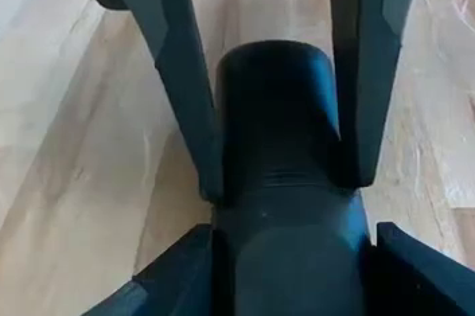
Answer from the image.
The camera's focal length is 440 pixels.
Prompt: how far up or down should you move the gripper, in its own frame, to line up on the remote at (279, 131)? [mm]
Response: 25 millimeters up

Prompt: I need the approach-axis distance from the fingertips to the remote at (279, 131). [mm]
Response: approximately 15 millimeters

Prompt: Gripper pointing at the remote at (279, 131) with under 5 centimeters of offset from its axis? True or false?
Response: true

